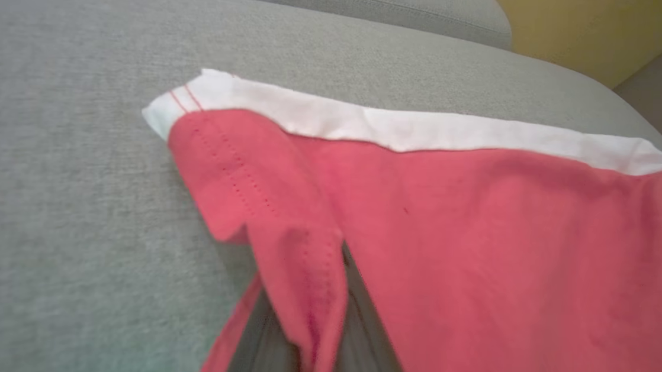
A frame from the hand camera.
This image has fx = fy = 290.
Do you think the surface at (590, 46) or the surface at (57, 250) is closer to the camera? -> The surface at (57, 250)
depth of the surface at (152, 346)
Round it. -> 0.08 metres
Depth check: which is nearer the camera, the surface at (473, 86) or the surface at (201, 2)? -> The surface at (201, 2)
what is distance of the surface at (255, 45) to the camera
Round it. -> 0.18 metres
How far away does the surface at (293, 123) sit from the point where this was shot? Round it. -> 0.13 metres
